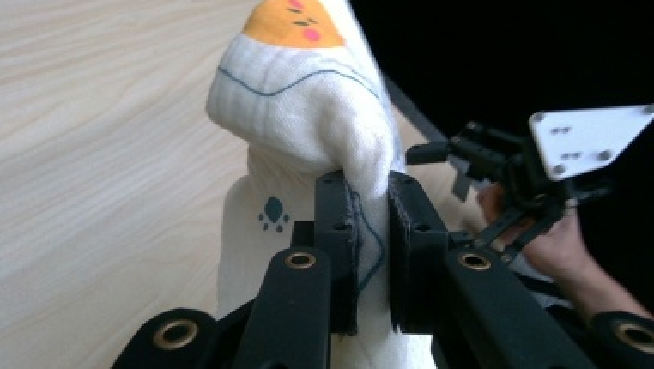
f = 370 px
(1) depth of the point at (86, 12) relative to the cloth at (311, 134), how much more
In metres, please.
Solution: 0.20 m
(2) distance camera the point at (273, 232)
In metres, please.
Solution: 0.14 m
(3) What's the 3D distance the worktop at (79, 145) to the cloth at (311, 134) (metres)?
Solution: 0.22 m
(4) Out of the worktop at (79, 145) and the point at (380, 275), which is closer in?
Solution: The point at (380, 275)
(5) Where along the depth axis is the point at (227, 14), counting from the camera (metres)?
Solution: 0.39 m
